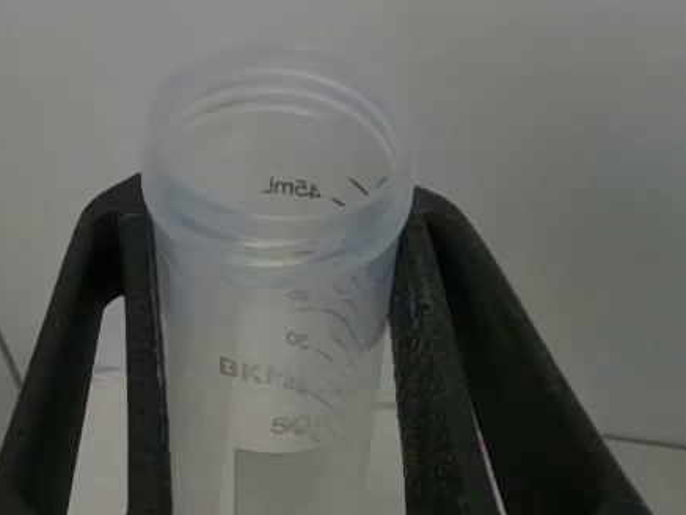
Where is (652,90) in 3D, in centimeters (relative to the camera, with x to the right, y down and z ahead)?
(8.5, -4.7, 29.8)

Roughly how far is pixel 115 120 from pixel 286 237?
237mm

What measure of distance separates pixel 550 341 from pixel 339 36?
0.152 m

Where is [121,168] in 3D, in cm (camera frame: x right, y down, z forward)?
(-7.9, -3.1, 35.1)

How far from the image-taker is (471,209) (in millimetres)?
343

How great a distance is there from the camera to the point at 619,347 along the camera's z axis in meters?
0.387

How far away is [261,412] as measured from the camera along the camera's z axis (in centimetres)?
12.8

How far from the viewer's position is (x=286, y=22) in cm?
29.5

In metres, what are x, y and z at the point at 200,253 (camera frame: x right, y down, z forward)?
(-0.016, 0.000, 0.112)

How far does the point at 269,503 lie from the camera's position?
13.9 cm

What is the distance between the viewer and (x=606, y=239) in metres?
0.345

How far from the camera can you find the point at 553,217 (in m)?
0.341

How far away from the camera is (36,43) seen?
12.30 inches

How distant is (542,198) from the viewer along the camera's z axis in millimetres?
335
